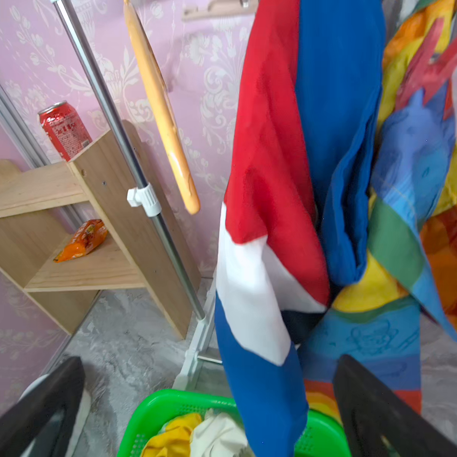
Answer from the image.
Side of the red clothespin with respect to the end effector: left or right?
right
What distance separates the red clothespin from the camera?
15.2 cm
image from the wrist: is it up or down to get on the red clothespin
up
